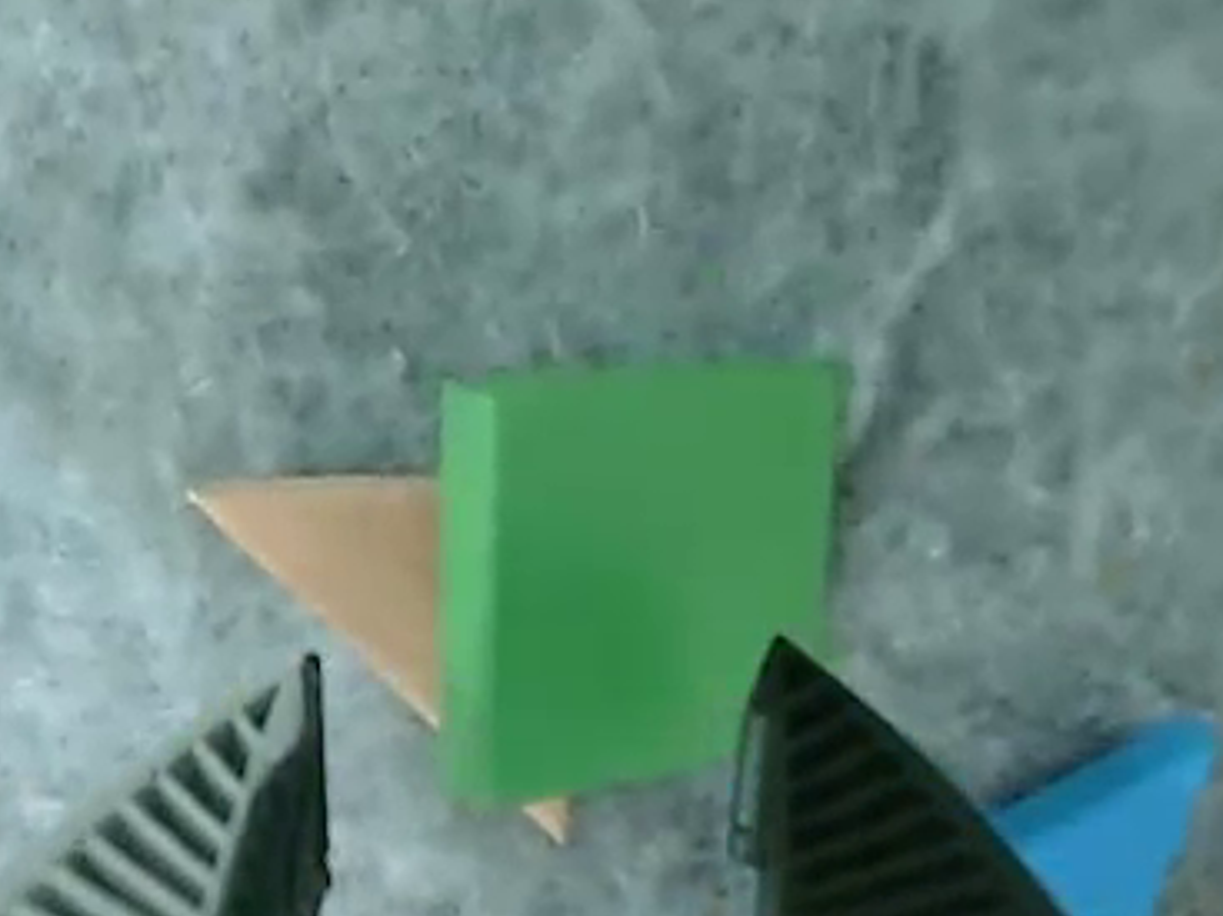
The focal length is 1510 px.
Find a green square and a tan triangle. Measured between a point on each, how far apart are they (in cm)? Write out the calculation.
Green square: at (641, 574), depth ≈ 12.4 cm
Tan triangle: at (338, 561), depth ≈ 12.9 cm
Offset in the image plane ≈ 2.5 cm
Depth offset = 12.9 − 12.4 = 0.5 cm
Straight-line distance = √(offset in the image plane² + depth offset²) = √(2.5² + 0.5²) = 2.5 cm
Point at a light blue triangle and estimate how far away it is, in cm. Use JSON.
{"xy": [1104, 834], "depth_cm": 13.4}
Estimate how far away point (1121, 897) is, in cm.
13.6
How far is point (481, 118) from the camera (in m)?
0.123
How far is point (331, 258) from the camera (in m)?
0.126
